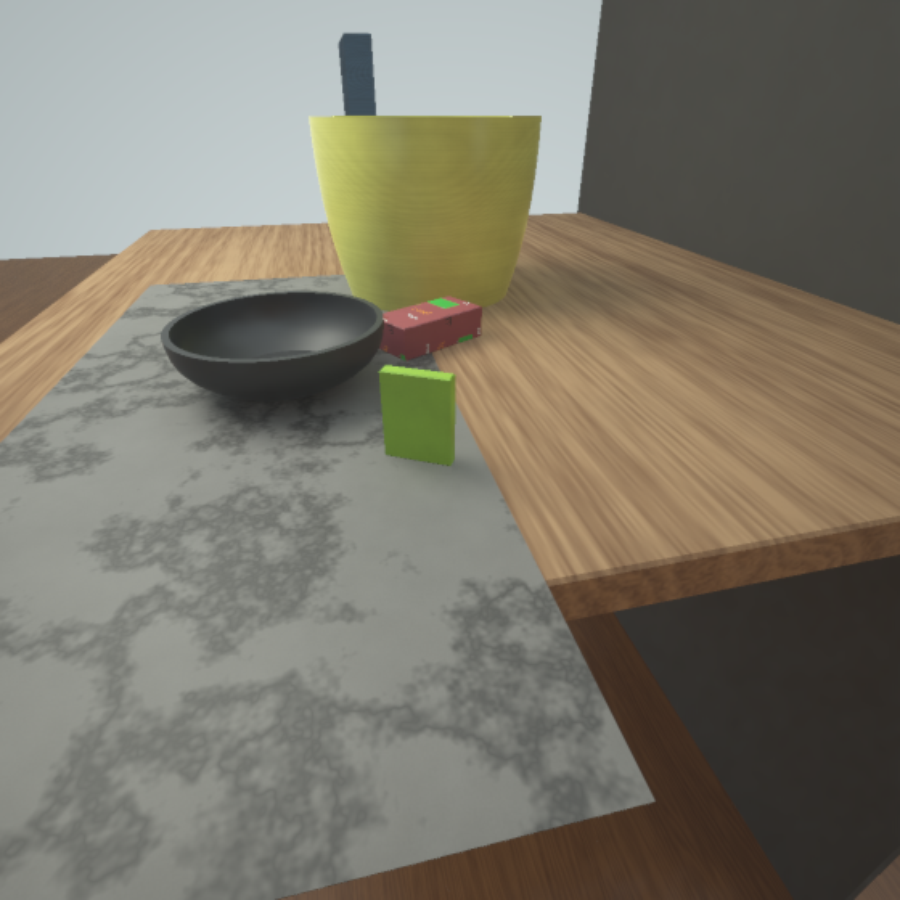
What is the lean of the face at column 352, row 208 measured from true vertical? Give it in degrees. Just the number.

6

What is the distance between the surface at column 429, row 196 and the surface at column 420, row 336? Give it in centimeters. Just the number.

13.0

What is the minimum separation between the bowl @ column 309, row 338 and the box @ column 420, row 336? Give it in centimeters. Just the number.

1.4

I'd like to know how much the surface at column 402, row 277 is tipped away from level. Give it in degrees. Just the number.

77

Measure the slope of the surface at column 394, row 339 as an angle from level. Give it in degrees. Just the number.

90

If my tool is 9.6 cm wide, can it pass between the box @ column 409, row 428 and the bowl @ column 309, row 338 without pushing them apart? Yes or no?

no

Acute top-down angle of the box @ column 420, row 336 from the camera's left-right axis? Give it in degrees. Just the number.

42

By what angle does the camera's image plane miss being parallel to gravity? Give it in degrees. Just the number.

32

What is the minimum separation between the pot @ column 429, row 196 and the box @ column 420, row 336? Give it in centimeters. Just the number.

2.4

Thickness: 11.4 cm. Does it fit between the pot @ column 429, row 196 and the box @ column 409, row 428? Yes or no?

yes

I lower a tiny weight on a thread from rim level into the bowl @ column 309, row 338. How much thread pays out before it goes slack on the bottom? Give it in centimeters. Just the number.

4.0

